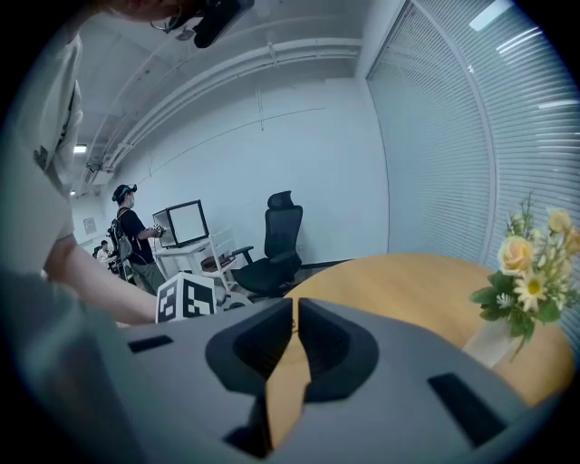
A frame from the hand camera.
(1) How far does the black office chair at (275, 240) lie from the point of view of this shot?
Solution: Its depth is about 1.47 metres.
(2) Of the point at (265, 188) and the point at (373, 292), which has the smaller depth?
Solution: The point at (373, 292) is closer.
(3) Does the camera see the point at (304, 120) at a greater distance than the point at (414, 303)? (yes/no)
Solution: Yes.
